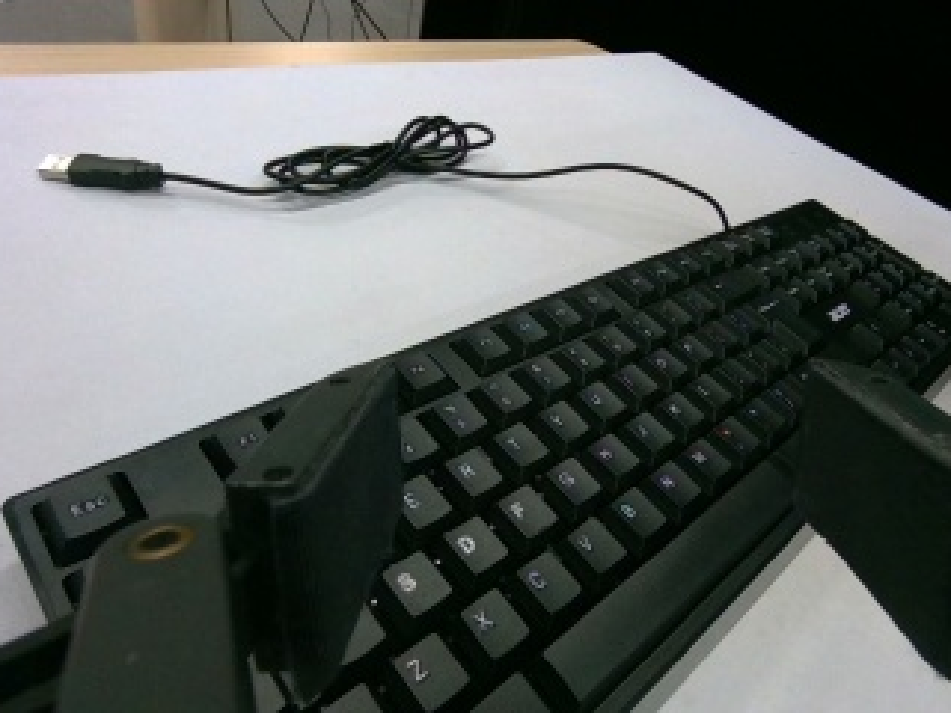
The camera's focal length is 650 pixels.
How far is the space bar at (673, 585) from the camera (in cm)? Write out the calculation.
True size: about 1.6 cm
Endpoints: (652, 560), (691, 605)
Size in pixels = sqrt((691 - 652)^2 + (605 - 560)^2) = 60 px
Distance = focal length * true size / size in pixels = 650 * 1.6 / 60 = 17.3 cm
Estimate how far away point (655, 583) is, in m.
0.178
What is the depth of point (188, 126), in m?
0.332
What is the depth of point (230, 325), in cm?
23.5
